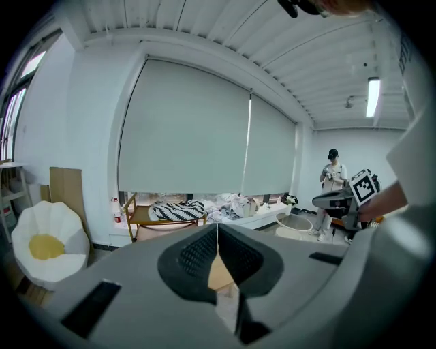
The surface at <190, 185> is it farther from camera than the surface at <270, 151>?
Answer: nope
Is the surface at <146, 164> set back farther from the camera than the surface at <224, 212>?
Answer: nope
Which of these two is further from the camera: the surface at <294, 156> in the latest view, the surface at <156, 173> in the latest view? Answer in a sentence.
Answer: Of the surface at <294, 156> in the latest view and the surface at <156, 173> in the latest view, the one farther from the camera is the surface at <294, 156> in the latest view.
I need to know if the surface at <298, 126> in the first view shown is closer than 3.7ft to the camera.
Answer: nope
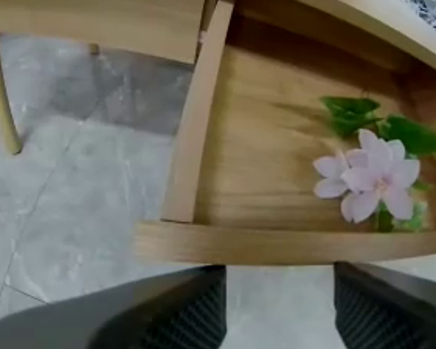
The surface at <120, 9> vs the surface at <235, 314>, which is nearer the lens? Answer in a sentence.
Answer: Of the surface at <235, 314> and the surface at <120, 9>, the one nearer the lens is the surface at <120, 9>.
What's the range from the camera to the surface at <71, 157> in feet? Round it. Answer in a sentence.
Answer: The camera's distance to the surface at <71, 157> comes out to 2ft.
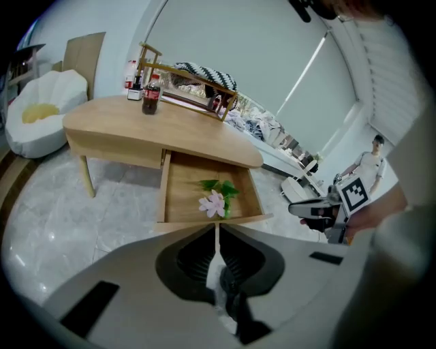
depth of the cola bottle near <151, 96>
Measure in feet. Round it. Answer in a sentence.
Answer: The cola bottle near <151, 96> is at a depth of 1ft.
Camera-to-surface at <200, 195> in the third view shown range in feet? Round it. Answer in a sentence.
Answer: The distance between the lens and the surface at <200, 195> in the third view shown is 1ft.
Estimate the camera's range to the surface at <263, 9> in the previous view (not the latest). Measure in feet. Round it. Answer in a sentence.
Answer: Looking through the camera, the surface at <263, 9> in the previous view (not the latest) is about 1ft away.
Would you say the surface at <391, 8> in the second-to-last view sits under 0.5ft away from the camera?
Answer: nope
